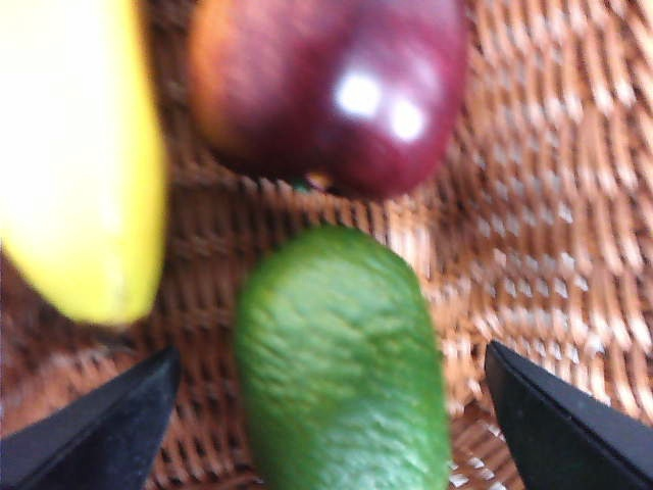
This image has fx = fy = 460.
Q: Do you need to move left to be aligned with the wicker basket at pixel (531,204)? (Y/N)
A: N.
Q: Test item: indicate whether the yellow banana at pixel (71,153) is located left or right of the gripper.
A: Left.
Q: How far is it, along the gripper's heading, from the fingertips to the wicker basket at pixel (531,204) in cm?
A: 2.5 centimeters.
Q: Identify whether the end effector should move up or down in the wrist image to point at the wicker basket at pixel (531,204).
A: Up.
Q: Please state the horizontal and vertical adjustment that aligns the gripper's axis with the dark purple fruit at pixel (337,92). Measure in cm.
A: Left: 0.0 centimeters, up: 6.7 centimeters.
